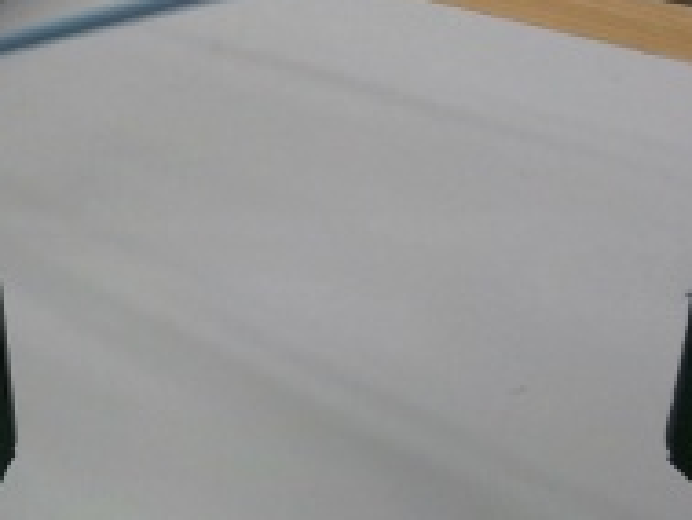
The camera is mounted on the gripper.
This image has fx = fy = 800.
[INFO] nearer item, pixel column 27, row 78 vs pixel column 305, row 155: pixel column 305, row 155
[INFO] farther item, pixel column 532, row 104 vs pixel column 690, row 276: pixel column 532, row 104
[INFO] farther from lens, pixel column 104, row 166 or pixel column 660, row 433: pixel column 104, row 166
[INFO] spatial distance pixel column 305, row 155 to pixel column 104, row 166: 9.4 centimeters
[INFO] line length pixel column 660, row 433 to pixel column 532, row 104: 18.0 centimeters
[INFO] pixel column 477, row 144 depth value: 36.4 centimeters
